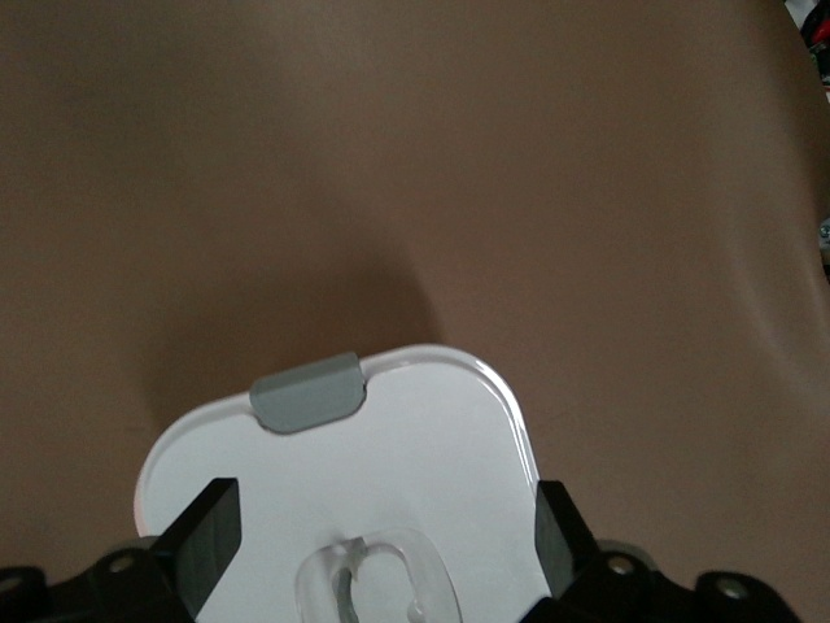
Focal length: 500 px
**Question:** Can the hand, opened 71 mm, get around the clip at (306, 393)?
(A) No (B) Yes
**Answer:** B

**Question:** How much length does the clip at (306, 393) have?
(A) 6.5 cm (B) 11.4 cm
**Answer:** A

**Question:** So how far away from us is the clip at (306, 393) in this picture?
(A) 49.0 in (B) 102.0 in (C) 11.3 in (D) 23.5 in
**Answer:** C

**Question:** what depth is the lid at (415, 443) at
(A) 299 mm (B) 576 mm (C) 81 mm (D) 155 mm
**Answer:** A

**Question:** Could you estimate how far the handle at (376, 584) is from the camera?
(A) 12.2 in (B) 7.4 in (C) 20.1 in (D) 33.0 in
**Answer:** A

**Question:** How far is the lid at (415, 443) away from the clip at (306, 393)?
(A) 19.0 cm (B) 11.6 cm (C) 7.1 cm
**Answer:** C

